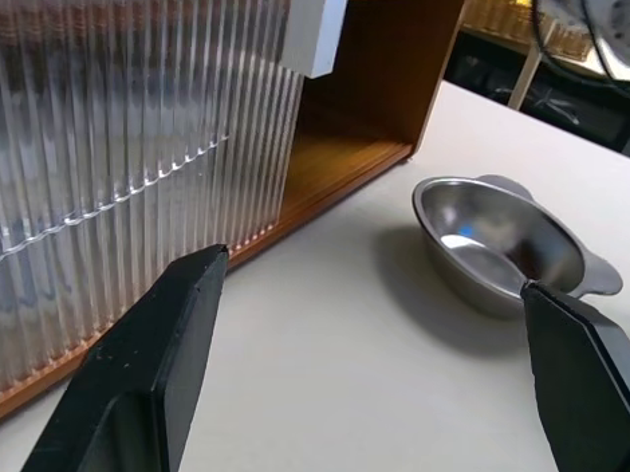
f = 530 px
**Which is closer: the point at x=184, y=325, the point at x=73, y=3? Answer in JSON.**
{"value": "point at x=184, y=325"}

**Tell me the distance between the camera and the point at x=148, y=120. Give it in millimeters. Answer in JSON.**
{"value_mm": 217}

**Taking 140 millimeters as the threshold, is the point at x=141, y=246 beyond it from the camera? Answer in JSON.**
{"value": true}

